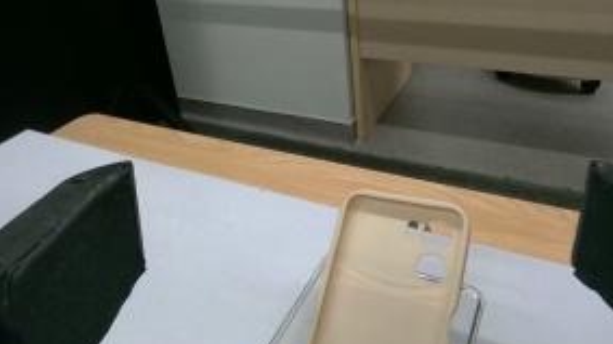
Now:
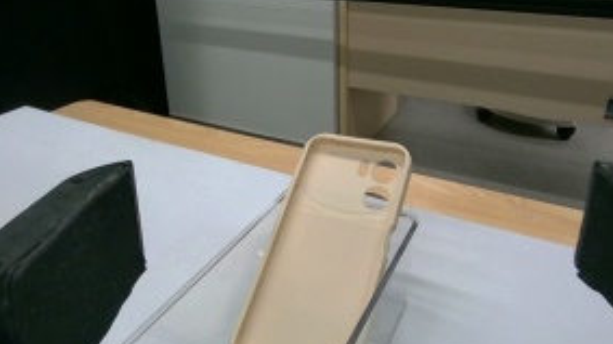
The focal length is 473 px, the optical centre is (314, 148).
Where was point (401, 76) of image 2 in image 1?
[416, 44]
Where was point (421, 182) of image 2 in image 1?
[462, 197]
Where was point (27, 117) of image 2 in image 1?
[28, 144]
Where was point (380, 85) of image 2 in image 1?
[394, 54]
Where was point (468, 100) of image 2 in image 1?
[490, 65]
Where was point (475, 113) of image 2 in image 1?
[494, 73]
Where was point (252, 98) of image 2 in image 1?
[261, 75]
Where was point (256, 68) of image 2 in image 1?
[263, 44]
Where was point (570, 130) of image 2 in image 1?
[595, 83]
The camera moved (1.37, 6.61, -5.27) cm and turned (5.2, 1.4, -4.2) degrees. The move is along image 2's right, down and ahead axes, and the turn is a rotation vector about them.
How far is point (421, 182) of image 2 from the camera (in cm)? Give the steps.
Same point in image 1: (462, 197)
Lens distortion: small
Without the rotation = (462, 197) rotated by (-5.2, -1.4, 4.2) degrees = (446, 251)
Parallax in y = 251 - 182 = 69 px
Pixels from centre = 251 - 148 = 103 px
Depth = (focal length × move down - pixels from centre × move ahead) / parallax = (473 × 6.61 - 103 × (-5.27)) / 69 = (3126.53 - (-542.81)) / 69 = 3669.34 / 69 = 53.2 cm
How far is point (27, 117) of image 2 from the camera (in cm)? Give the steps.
Same point in image 1: (28, 144)
Lens distortion: small
Without the rotation = (28, 144) rotated by (-5.2, -1.4, 4.2) degrees = (11, 165)
Parallax in y = 165 - 117 = 48 px
Pixels from centre = 165 - 148 = 17 px
Depth = (focal length × move down - pixels from centre × move ahead) / parallax = (473 × 6.61 - 17 × (-5.27)) / 48 = (3126.53 - (-89.59)) / 48 = 3216.12 / 48 = 67.0 cm
